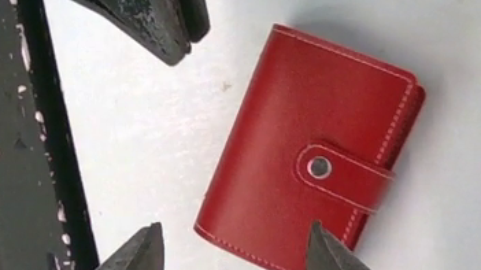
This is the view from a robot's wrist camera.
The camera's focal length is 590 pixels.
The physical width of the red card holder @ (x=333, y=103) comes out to 7 cm.
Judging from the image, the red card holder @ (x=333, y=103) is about 10 cm long.
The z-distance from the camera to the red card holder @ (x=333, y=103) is 25 cm.
